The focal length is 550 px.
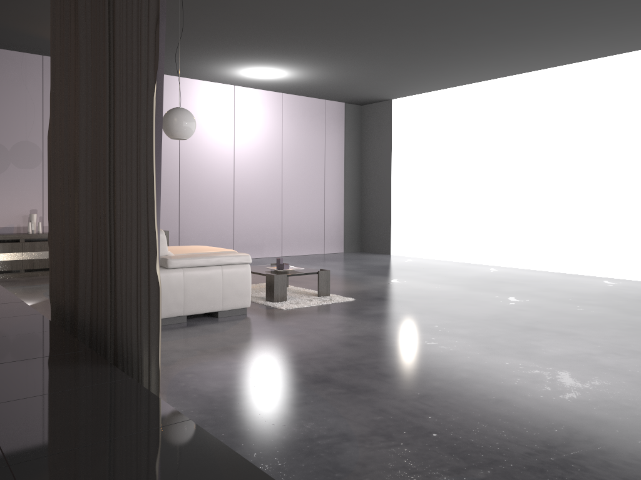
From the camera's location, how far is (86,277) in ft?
10.1

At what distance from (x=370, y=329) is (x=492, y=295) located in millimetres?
2189

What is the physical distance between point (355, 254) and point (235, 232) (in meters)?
2.47

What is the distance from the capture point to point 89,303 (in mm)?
3092

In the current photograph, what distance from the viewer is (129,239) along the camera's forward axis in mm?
2562

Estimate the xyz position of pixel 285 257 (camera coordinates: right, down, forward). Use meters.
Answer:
(-0.64, 0.82, 9.99)

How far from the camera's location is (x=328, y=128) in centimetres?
1081

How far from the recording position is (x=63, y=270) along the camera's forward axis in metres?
3.48

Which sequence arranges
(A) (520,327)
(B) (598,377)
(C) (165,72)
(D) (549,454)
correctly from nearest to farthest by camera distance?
(D) (549,454)
(B) (598,377)
(A) (520,327)
(C) (165,72)

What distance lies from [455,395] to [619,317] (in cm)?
276

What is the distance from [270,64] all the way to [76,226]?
531 cm

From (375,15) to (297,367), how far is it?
13.4ft

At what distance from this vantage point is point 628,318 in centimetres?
480

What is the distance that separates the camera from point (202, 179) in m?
9.16

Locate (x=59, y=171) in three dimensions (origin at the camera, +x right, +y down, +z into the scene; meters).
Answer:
(-1.69, -0.27, 3.60)

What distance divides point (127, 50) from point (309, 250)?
322 inches

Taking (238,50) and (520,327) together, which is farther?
(238,50)

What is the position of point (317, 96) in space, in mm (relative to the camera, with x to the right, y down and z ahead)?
(-65, -2189, 10437)

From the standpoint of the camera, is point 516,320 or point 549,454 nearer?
point 549,454

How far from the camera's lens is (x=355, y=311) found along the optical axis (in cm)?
502

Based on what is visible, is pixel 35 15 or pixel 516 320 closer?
pixel 516 320

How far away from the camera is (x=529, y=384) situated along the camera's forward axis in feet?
9.86

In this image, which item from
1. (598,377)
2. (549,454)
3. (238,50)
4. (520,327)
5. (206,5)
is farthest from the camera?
(238,50)
